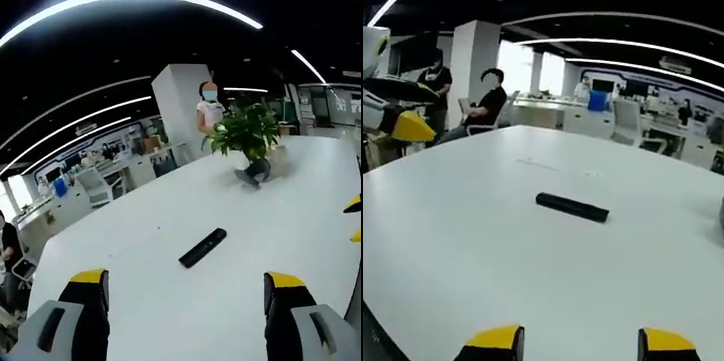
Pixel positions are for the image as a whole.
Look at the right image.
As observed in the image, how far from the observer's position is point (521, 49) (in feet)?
15.090

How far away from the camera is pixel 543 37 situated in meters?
4.260

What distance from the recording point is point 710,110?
385.3 cm

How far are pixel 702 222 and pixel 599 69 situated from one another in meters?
5.624

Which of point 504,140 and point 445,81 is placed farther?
point 445,81

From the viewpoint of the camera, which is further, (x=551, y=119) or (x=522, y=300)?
(x=551, y=119)

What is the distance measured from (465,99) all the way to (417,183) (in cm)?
267.8

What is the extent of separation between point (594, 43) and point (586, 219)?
17.397 ft

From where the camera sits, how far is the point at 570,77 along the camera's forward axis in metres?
5.376

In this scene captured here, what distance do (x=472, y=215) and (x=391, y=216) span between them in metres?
0.192

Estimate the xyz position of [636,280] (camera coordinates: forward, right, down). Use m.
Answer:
(0.269, 0.126, 0.136)

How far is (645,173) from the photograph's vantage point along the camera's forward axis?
0.700 m

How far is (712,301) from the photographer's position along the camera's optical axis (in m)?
0.216

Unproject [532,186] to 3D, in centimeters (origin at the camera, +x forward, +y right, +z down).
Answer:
(54.9, -2.7, 1.4)

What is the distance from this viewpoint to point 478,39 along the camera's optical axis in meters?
3.193

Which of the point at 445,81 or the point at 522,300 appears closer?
the point at 522,300

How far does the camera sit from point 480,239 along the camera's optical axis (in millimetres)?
346

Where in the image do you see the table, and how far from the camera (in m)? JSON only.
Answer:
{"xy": [449, 255], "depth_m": 0.306}
